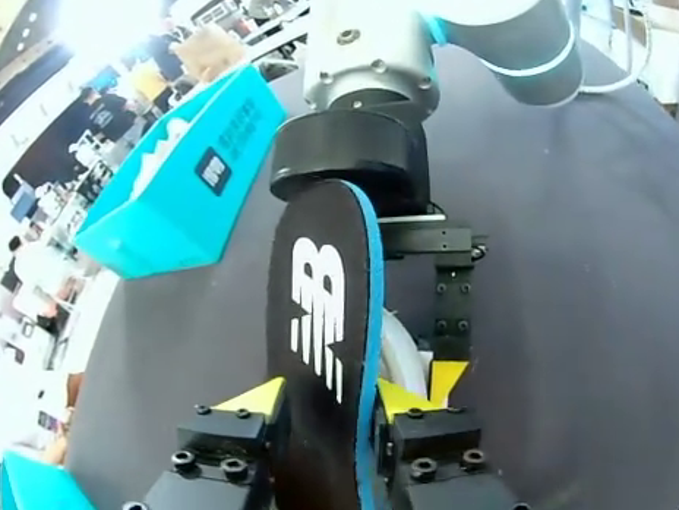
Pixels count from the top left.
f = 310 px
1. Is the spot at <189, 365> at a shallower depth than the black insole at <321, 301>?
no
2. The spot at <113, 43> is how far from the camera (inches)?
roughly 134.7 inches
3. How far back from the lens is the spot at <442, 441> (inches)?
roughly 2.7 inches
